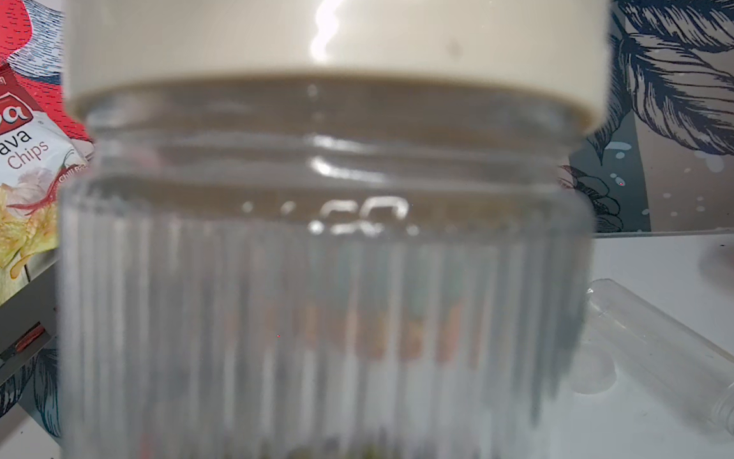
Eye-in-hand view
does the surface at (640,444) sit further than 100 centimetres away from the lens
No

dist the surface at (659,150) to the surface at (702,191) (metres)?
0.079 metres

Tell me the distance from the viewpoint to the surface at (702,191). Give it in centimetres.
70.0 centimetres

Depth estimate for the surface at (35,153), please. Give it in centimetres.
39.8 centimetres

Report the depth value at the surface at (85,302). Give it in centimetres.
5.8 centimetres

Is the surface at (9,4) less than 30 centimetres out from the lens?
No

